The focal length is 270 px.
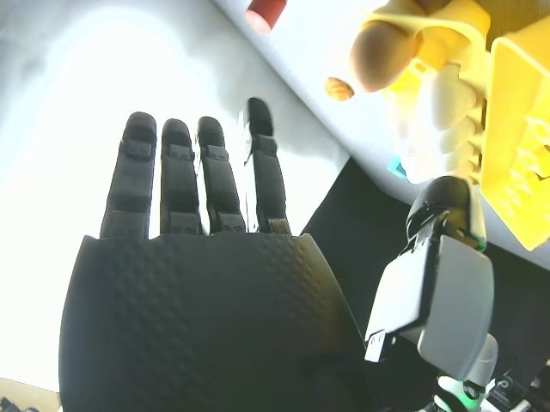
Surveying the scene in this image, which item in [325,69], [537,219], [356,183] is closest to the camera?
[537,219]

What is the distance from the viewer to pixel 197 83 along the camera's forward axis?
367mm

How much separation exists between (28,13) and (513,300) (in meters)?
0.976

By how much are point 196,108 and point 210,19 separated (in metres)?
0.115

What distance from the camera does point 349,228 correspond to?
0.755m

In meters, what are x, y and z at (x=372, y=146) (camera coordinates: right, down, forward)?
(0.173, -0.124, 0.496)

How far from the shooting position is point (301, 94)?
1.561 ft

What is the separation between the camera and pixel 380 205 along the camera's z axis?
0.766 m

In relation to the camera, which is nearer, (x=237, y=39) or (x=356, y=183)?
(x=237, y=39)

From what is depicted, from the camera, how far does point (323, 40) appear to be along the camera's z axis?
28.5 centimetres

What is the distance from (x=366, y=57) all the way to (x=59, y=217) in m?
0.370

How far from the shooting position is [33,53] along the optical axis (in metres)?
0.265

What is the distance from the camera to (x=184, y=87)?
359 mm

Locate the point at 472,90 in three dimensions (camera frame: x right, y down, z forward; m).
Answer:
(0.140, -0.089, 0.189)

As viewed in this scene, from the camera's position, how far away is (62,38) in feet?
0.896

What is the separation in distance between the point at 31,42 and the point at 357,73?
32.5cm

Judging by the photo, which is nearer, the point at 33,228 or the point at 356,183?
the point at 33,228

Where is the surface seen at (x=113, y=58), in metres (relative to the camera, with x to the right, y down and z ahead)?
(-0.188, -0.179, 0.303)

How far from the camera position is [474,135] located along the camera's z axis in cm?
23.1

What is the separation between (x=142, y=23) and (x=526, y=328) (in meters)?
0.937

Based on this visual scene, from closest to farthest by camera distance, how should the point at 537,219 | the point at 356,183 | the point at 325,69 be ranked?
the point at 537,219
the point at 325,69
the point at 356,183

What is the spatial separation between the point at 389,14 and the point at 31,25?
0.338 m

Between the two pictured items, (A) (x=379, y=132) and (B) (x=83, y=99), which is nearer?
(B) (x=83, y=99)
